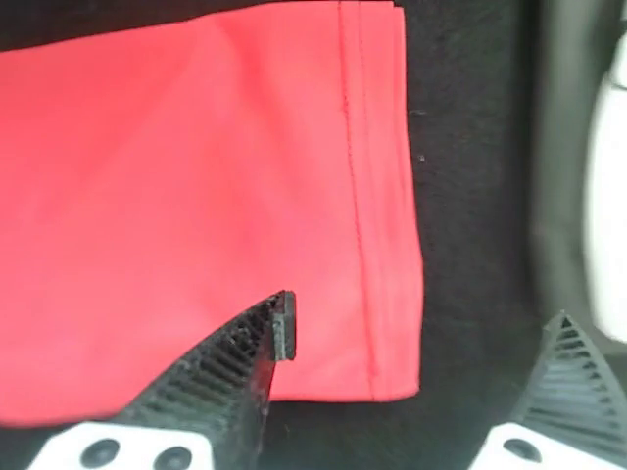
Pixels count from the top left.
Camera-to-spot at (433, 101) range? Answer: 170 mm
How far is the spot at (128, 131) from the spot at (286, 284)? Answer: 89 mm
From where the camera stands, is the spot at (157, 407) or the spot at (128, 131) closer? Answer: the spot at (157, 407)
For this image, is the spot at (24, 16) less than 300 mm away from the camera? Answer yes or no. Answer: yes
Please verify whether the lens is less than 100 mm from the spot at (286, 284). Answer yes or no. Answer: no
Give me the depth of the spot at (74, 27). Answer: 179 mm
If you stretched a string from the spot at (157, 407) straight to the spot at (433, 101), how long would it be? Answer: 142 mm
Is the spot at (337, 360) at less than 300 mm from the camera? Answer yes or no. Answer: yes
